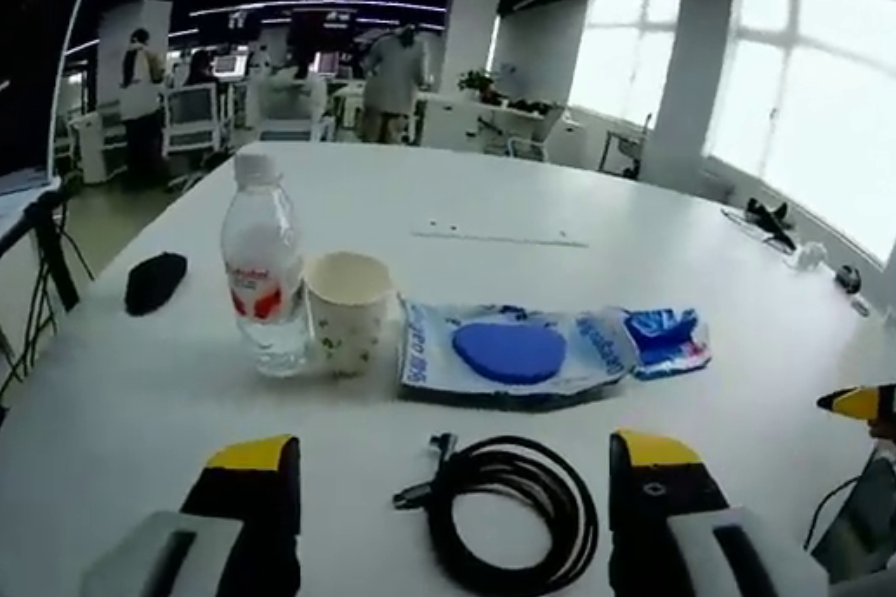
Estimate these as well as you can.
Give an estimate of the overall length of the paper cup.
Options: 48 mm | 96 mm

96 mm

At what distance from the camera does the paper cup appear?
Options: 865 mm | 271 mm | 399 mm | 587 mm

271 mm

